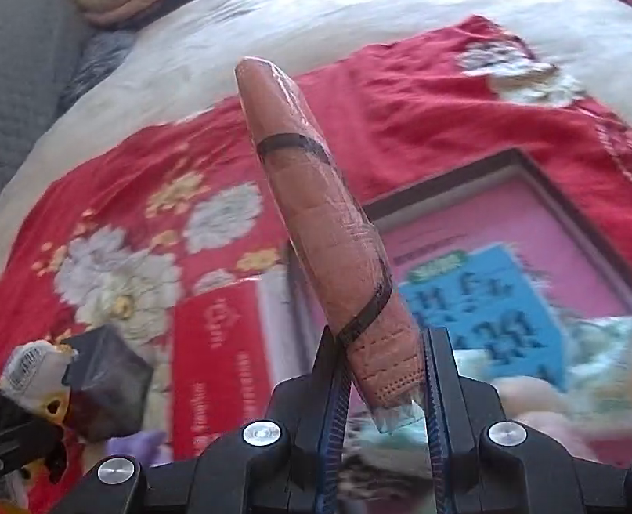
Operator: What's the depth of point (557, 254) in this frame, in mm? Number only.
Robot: 335
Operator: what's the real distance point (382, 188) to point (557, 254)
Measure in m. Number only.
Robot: 0.19
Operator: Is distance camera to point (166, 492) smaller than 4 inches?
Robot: yes
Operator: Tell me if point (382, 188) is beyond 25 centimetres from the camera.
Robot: yes
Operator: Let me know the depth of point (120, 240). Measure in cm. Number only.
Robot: 62
